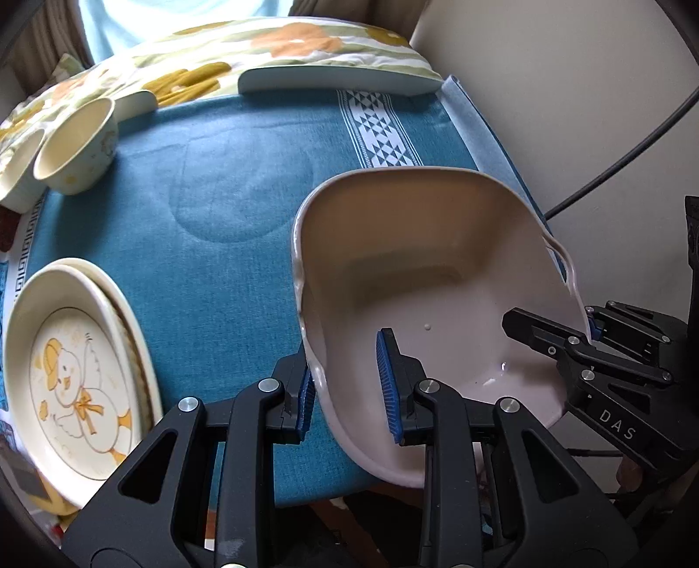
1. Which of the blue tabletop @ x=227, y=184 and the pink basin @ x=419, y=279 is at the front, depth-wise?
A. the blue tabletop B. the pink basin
B
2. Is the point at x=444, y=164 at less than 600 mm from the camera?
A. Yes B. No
A
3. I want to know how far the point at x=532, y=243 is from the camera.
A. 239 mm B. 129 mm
B
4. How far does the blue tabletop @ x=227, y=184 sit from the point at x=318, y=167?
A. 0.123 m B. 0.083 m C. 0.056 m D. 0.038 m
B
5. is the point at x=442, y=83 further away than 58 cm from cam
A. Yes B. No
B
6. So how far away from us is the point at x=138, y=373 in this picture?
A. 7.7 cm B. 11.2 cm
B
